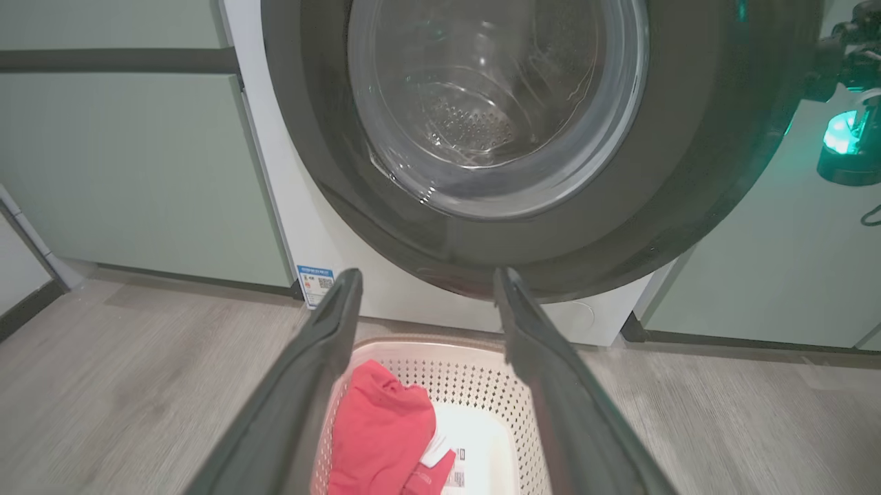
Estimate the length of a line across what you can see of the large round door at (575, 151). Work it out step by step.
Actual size ≈ 52.4 cm
Endpoints: (299, 151), (775, 151)
Size in pixels = 775 − 299 = 476 px
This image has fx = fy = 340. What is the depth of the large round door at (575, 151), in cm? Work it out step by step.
Distance = focal length × actual size ÷ size in pixels = 340 × 52.4 ÷ 476 = 37.4 cm
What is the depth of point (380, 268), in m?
0.587
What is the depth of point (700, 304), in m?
0.550
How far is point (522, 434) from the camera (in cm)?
47.6
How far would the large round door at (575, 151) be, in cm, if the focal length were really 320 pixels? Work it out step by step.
Distance = focal length × actual size ÷ size in pixels = 320 × 52.4 ÷ 476 = 35.2 cm
